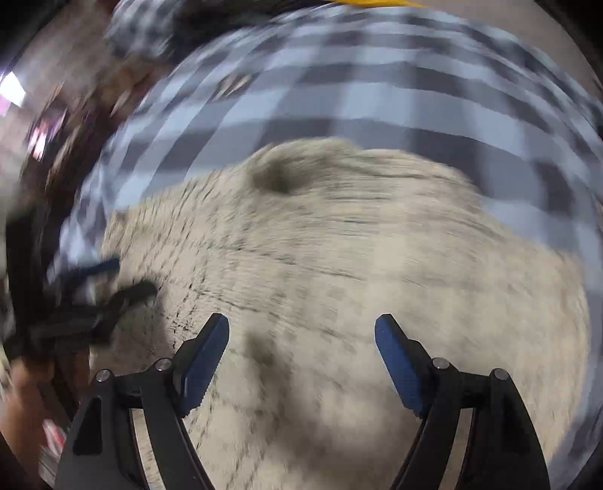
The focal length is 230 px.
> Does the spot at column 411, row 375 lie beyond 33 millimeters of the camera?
Yes.
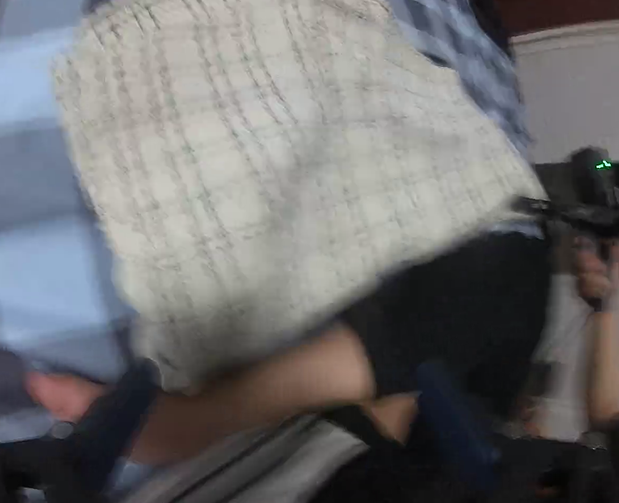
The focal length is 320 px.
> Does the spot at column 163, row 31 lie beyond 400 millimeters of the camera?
No.
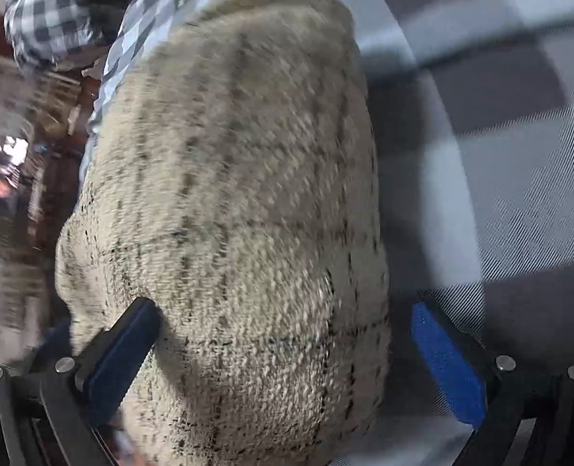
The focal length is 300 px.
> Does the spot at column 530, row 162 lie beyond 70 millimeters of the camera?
Yes.
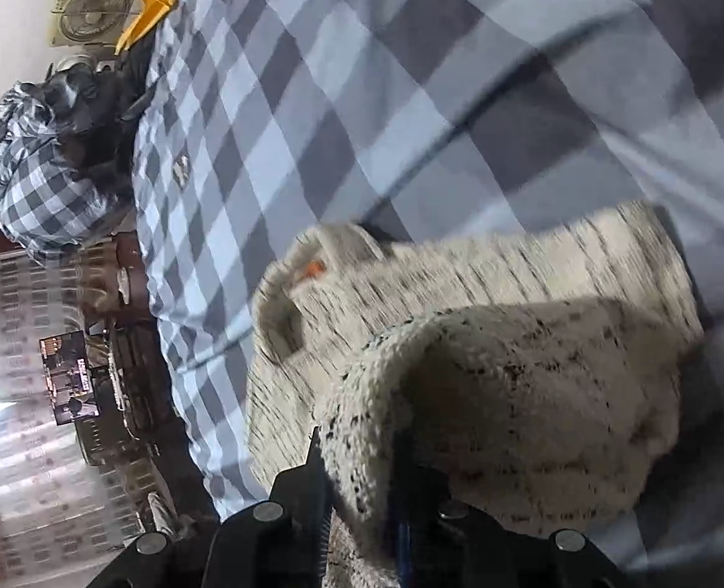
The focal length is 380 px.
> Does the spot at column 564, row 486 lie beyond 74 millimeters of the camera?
Yes.
